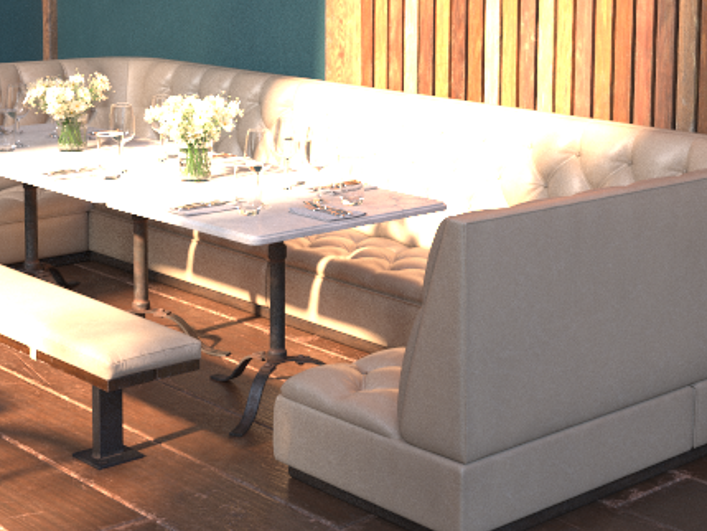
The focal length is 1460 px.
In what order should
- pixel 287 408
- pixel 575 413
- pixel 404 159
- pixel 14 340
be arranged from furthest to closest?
pixel 404 159
pixel 14 340
pixel 287 408
pixel 575 413

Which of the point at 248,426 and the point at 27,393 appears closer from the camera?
the point at 248,426

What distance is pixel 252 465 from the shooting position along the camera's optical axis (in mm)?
4359

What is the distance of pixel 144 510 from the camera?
160 inches

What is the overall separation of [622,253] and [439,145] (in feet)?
6.25

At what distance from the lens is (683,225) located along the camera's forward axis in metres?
4.09

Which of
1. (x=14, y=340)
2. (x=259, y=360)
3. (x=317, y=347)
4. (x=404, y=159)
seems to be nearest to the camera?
(x=14, y=340)

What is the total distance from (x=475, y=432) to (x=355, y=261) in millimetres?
1875

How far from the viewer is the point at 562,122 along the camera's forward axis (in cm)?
530

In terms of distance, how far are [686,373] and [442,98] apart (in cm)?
202

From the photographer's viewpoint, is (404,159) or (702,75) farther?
(404,159)

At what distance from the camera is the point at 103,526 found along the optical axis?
13.0 feet

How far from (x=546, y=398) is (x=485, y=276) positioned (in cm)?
42

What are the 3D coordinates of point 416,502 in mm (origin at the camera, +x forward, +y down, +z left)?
(3802, 596, -163)

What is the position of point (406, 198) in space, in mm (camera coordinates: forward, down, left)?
(4777, -218, -173)

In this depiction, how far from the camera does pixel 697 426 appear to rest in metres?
4.29

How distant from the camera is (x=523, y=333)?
372cm

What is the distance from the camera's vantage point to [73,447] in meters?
4.52

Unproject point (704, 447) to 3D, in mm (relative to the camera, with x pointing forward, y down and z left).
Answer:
(4371, 541, -1046)

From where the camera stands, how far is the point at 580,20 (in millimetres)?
5379

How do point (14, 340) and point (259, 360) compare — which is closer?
point (14, 340)

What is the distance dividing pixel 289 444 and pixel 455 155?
1.84 m

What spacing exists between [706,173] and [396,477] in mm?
1253
